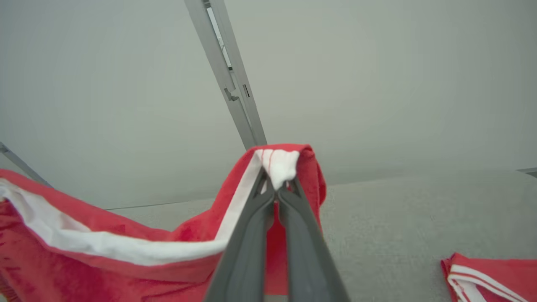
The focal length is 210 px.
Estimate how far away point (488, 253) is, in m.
0.241
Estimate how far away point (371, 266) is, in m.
0.260
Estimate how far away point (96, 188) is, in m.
0.920
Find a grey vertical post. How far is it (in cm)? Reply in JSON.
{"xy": [226, 75], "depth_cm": 53.6}
